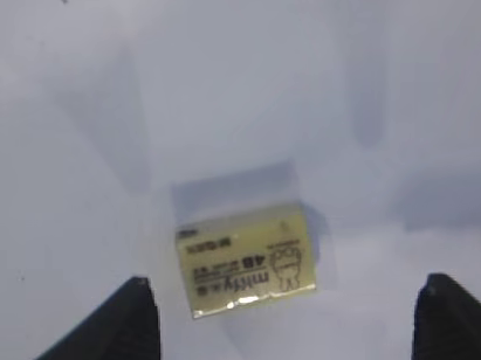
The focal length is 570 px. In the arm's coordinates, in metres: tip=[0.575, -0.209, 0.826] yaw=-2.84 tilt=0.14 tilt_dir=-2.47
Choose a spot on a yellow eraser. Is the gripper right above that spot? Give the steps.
Yellow eraser: pixel (249, 258)
Where the gripper would land: (272, 247)
Gap right in the image ≈ -0.006 m
Gap up in the image ≈ -0.003 m
Image right, in the arm's axes = (cos(yaw), sin(yaw)) = (cos(-2.84), sin(-2.84)) = (-0.955, -0.297)
Image up, in the arm's axes = (-sin(yaw), cos(yaw)) = (0.297, -0.955)
Move = gap right × image right + gap up × image up = -0.006 × (-0.955, -0.297) + (-0.003) × (0.297, -0.955) = (0.005, 0.005) m
Goal = tip + move = (0.575, -0.209) + (0.005, 0.005) = (0.580, -0.204) m
Distance to move = √(0.005² + 0.005²) = 0.007 m
Lined up (within 0.02 m)? 0.007 < 0.02, so yes
